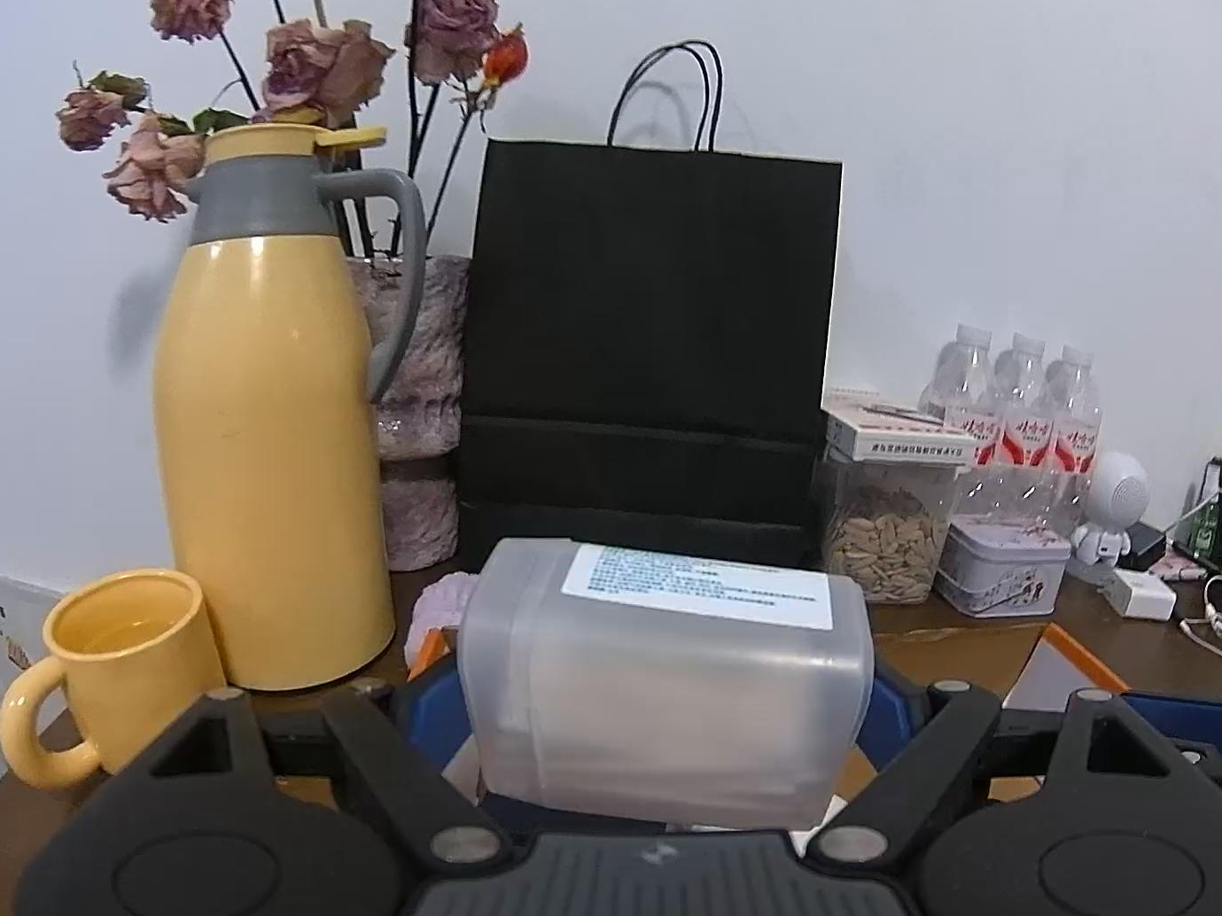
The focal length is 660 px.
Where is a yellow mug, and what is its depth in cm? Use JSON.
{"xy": [120, 672], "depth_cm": 20.9}
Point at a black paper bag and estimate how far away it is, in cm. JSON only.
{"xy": [651, 345], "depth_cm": 43.8}
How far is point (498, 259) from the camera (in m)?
0.419
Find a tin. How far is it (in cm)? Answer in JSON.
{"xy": [1000, 579], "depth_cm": 47.0}
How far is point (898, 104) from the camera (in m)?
0.479
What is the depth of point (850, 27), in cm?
45.5
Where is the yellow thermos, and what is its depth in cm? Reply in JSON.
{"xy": [270, 433], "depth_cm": 28.5}
